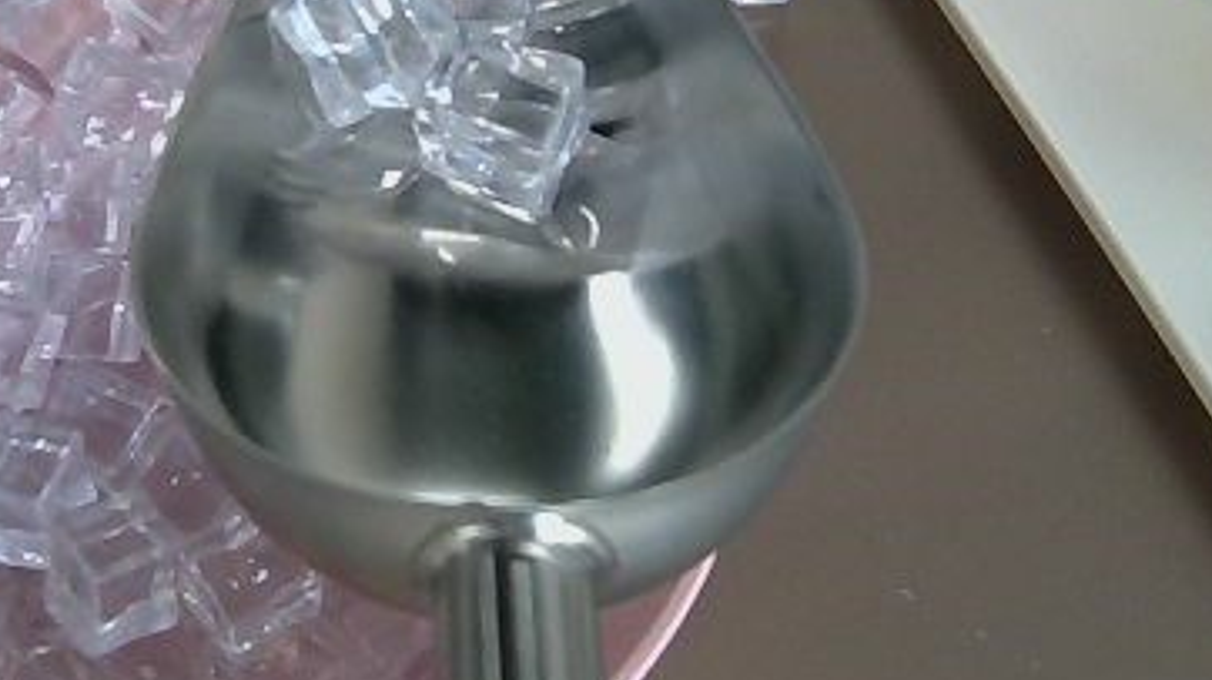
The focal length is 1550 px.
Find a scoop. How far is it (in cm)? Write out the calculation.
Location: (500, 420)
Endpoints: (290, 541), (861, 267)
Size in pixels = √((861 - 290)² + (541 - 267)²) = 633 px
Actual size ≈ 6.4 cm
Depth = focal length · actual size / size in pixels = 1550 · 6.4 / 633 = 15.7 cm
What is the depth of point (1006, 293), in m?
0.374
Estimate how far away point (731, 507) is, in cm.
15.3
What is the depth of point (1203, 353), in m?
0.361
